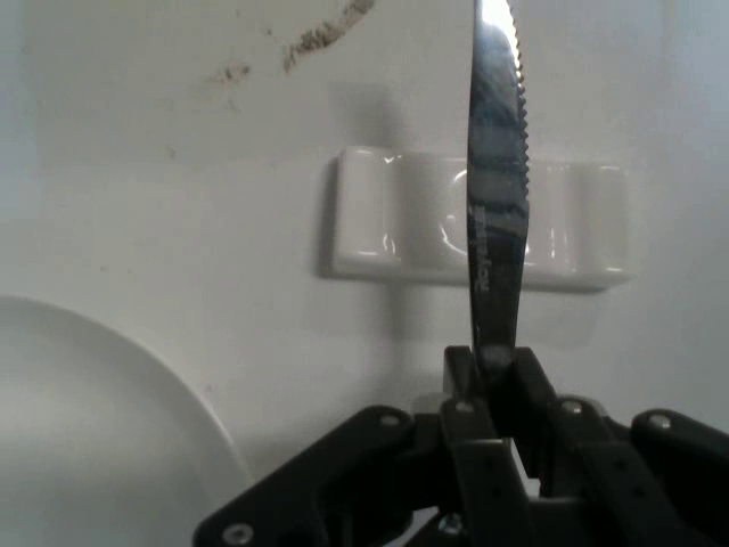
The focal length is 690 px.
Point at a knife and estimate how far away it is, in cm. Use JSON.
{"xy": [497, 217], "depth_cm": 16.2}
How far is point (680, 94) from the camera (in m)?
0.27
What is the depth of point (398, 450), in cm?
13.0
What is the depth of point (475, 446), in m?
0.12
